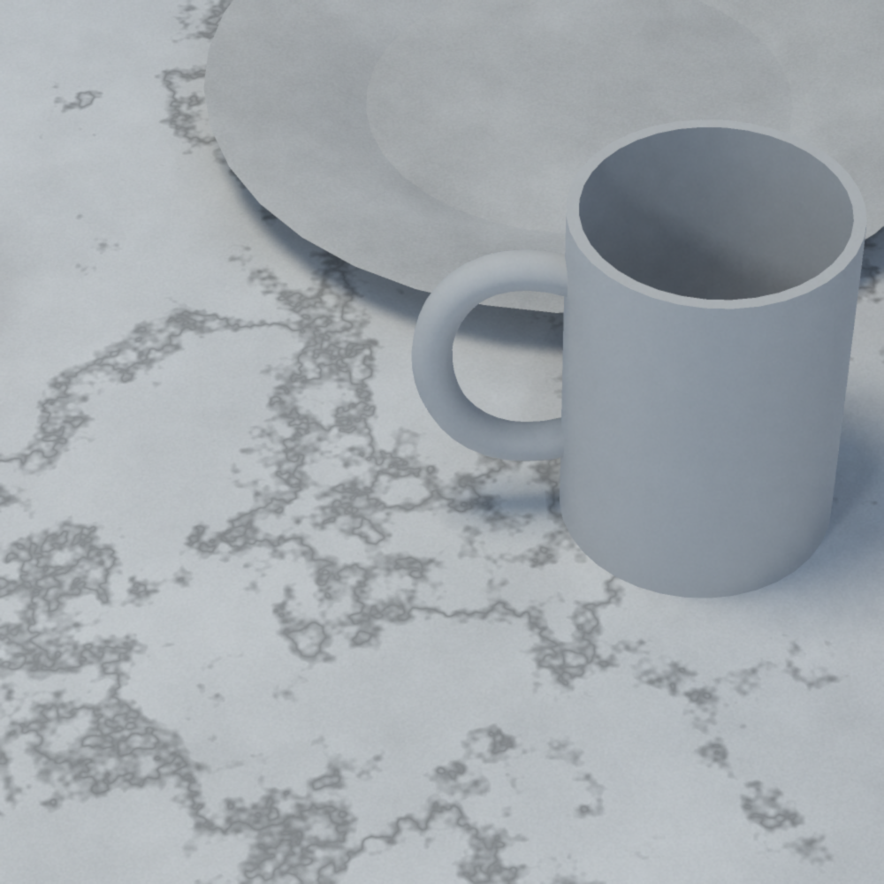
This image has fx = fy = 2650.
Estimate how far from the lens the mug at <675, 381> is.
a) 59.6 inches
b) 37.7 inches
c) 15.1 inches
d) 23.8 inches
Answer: d
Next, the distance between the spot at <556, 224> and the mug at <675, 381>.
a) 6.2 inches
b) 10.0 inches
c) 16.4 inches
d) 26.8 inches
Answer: a
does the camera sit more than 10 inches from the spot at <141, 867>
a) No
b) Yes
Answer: b
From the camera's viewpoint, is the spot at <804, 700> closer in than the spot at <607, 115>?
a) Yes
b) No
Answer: a
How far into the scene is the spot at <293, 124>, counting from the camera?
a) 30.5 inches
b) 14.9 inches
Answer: a
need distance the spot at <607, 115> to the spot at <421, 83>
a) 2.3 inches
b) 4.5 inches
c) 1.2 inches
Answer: a
